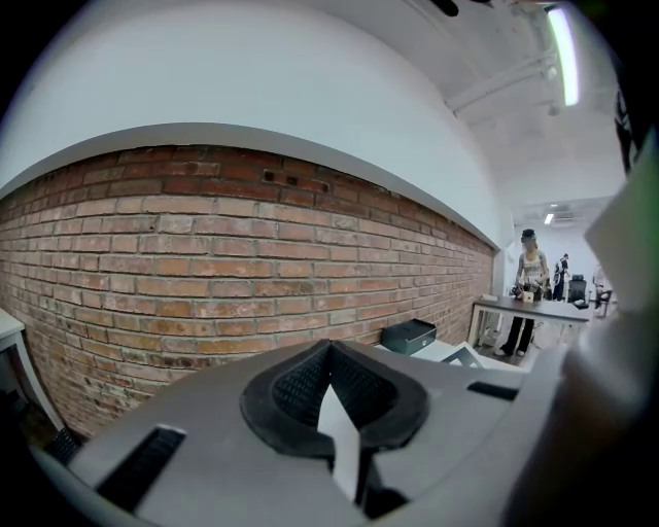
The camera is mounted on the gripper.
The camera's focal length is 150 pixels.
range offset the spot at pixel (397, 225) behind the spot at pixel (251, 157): 282 millimeters
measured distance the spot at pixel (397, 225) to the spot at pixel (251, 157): 659 millimeters
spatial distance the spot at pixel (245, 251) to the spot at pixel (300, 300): 226 millimeters
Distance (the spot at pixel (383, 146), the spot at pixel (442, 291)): 942 millimeters
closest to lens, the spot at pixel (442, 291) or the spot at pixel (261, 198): the spot at pixel (261, 198)
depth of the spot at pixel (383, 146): 473 millimeters
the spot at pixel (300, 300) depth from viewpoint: 492 millimeters
